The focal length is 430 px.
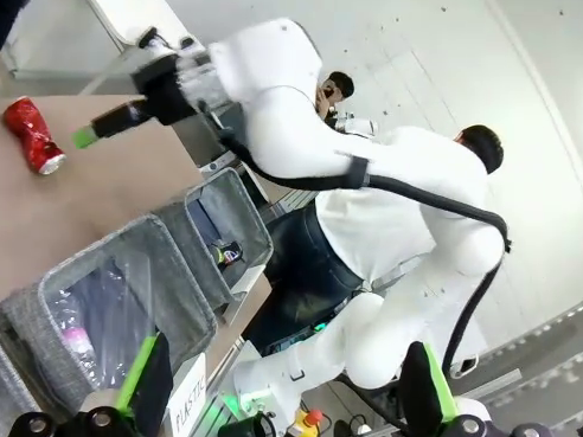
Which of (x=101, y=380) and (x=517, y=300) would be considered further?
(x=517, y=300)

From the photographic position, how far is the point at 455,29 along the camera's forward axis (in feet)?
8.675

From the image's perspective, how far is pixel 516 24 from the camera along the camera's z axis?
2.445 m

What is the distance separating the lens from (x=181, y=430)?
1.740ft

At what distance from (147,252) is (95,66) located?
2.226 metres

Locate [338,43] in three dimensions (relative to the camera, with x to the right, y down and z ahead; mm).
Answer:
(347, -1252, 2895)

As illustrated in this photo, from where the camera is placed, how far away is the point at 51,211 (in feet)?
1.921

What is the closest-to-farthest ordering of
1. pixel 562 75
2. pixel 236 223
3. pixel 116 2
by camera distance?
pixel 236 223 → pixel 116 2 → pixel 562 75

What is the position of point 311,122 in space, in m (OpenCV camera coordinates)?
(0.026, -0.122, 0.538)

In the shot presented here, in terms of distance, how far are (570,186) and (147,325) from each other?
308.7cm

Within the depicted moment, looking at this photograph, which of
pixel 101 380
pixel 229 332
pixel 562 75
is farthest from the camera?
pixel 562 75

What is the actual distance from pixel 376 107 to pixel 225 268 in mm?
2345

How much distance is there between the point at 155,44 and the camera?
54.8cm

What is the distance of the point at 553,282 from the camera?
9.652 feet

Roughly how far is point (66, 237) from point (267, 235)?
0.499 m

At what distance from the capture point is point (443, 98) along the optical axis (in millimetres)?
2807

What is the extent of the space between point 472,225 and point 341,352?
417mm

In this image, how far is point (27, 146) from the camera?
0.572 m

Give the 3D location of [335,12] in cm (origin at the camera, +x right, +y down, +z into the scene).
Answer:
(33.5, -147.0, 282.4)

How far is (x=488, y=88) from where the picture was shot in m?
2.695

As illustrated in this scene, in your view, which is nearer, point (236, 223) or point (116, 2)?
point (236, 223)

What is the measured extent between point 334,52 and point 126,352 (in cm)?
278.7

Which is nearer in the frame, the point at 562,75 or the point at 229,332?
the point at 229,332
